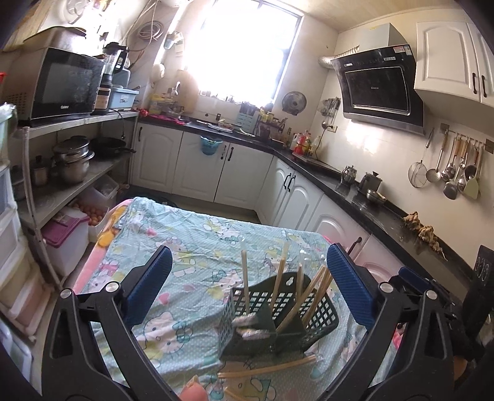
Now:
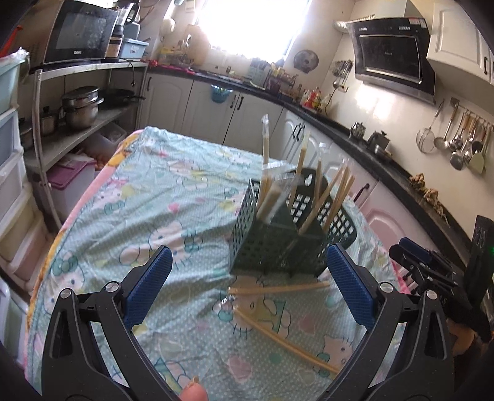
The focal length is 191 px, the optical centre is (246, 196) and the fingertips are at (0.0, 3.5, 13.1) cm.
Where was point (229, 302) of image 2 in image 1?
[219, 384]
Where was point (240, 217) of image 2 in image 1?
[229, 309]
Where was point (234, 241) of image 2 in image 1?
[222, 331]
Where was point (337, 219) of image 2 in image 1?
[320, 306]
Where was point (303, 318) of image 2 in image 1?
[287, 391]
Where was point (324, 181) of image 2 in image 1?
[306, 279]
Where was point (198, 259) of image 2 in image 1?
[190, 348]
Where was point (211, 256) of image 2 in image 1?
[202, 345]
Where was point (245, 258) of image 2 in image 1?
[233, 348]
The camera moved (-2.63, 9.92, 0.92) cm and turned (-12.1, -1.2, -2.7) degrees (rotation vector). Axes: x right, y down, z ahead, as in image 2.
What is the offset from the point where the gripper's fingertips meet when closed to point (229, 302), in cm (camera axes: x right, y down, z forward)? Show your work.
Match in image 1: (219, 384)
Lens distortion: too large to triangulate
Depth by eye: about 22.7 cm
Right of the camera: about -2.3 cm
Down from the camera: about 14.3 cm
From the fingertips = (right, down, depth) - fingertips = (-2.3, 14.3, 22.7) - (0.0, 3.5, 13.1) = (-2.3, 10.8, 9.6) cm
Between the fingers? no
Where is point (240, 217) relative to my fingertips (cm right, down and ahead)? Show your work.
Match in image 1: (229, 309)
Lens distortion: too large to triangulate
Depth by eye: about 27.9 cm
Right of the camera = (x - centre x) * depth / focal length = (240 - 246) * 27.9 / 191 = -0.9 cm
Down from the camera = (y - centre y) * depth / focal length = (217 - 196) * 27.9 / 191 = 3.1 cm
From the fingertips = (right, down, depth) - fingertips = (-0.9, 3.1, 27.9) - (0.0, 3.5, 13.1) = (-0.9, -0.4, 14.8) cm
Between the fingers? no
